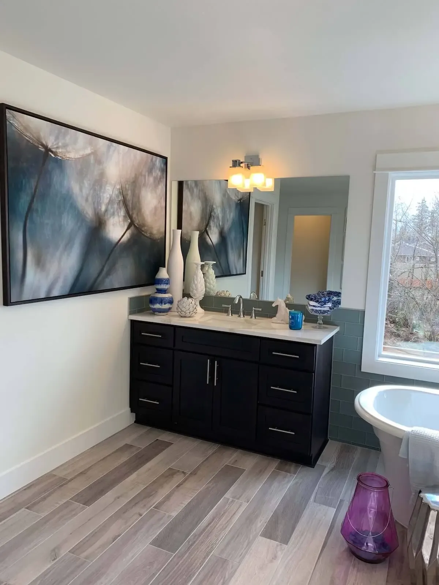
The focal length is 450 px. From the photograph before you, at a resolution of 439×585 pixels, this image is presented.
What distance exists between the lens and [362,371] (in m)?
3.21

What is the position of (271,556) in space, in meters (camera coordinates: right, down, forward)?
(0.24, 1.25, 2.13)

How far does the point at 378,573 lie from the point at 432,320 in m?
1.67

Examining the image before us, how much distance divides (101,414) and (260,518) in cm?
140

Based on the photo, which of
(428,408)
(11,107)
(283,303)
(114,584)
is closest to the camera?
(114,584)

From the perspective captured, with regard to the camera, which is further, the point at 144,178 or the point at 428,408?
the point at 144,178

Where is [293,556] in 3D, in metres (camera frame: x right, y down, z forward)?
(0.35, 1.25, 2.14)

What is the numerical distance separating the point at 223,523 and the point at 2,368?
1457 mm

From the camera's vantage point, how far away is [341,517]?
245 centimetres

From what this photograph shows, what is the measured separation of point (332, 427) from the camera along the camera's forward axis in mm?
3344

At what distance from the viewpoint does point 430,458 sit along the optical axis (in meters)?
2.16

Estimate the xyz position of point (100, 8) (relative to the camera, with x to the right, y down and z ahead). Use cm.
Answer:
(-49, -116, 185)

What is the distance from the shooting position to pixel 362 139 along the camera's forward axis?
3096 mm

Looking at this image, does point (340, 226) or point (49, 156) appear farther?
point (340, 226)

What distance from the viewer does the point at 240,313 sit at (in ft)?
11.6

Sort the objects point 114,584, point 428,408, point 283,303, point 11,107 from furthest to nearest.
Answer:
1. point 283,303
2. point 428,408
3. point 11,107
4. point 114,584

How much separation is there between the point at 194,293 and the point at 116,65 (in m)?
1.74

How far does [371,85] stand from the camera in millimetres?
2609

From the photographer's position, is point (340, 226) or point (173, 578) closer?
point (173, 578)

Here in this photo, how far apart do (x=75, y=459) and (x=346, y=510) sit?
173 cm

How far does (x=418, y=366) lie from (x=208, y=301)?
1668 mm

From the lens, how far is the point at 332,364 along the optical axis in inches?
130

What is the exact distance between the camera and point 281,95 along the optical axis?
2.83 m
